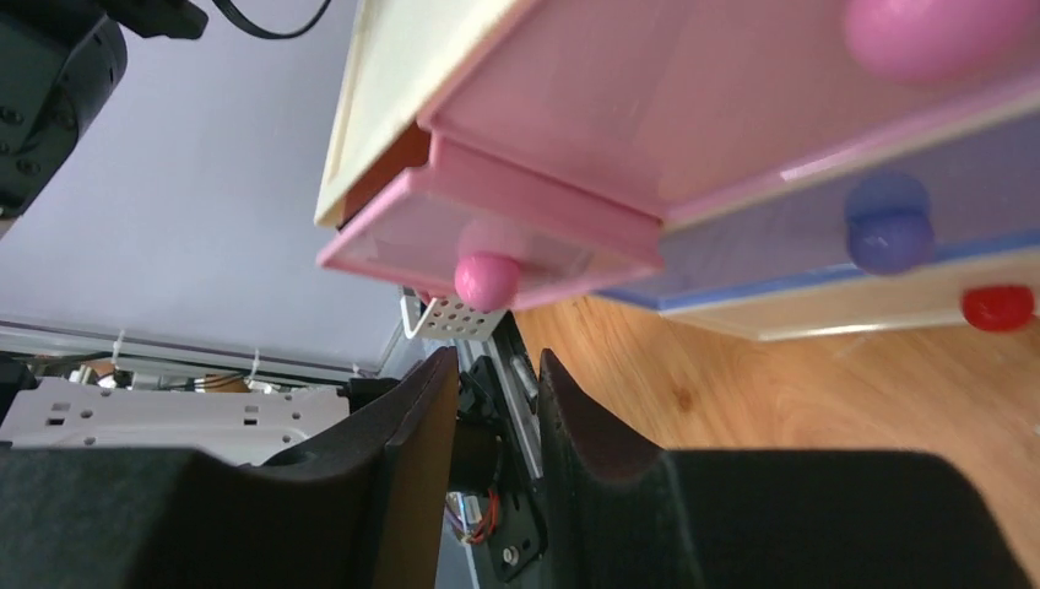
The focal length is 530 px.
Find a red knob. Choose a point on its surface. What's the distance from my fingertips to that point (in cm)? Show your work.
Where the fingertips would meet: at (493, 361), depth ≈ 14.9 cm
Red knob: at (996, 307), depth ≈ 17.0 cm
Forward = object depth − fingertip depth = 17.0 − 14.9 = 2.1 cm
Right of the fingertips ≈ 16.3 cm
Down from the fingertips ≈ -1.4 cm
Straight-line distance = √(forward² + right² + down²) = √(2.1² + 16.3² + (-1.4)²) = 16.5 cm
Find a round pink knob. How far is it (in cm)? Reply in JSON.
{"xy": [486, 281], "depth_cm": 14.5}
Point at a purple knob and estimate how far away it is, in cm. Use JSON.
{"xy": [888, 228], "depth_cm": 13.1}
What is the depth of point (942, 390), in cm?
21.7
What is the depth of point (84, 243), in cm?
56.2
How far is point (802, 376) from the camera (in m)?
0.27
